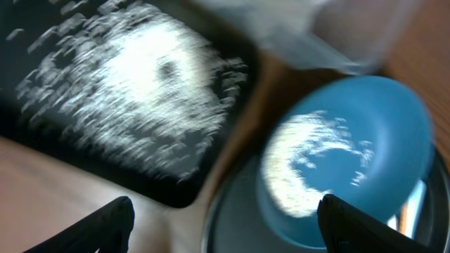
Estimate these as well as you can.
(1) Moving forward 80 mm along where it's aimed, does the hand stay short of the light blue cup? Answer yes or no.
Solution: yes
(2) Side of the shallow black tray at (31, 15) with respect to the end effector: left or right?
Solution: left
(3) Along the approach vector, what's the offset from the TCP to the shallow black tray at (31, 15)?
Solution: 188 mm
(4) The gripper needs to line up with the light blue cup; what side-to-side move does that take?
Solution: right: 176 mm
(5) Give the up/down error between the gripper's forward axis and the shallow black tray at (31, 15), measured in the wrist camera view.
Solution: up: 73 mm
